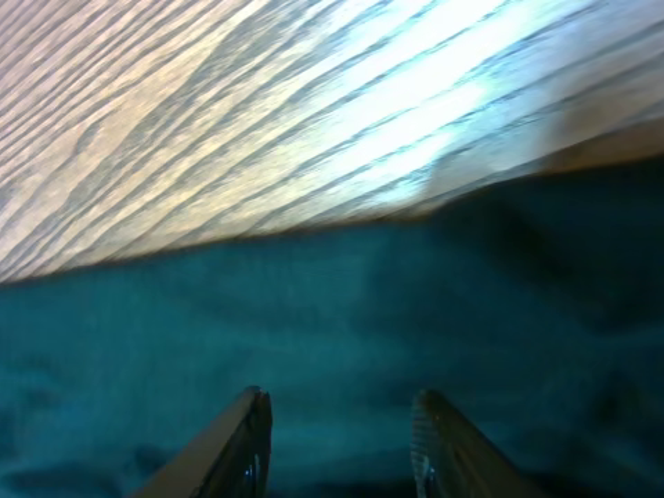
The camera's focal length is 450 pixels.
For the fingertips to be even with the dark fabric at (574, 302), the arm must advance 4 centimeters.
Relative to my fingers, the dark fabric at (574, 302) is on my right.
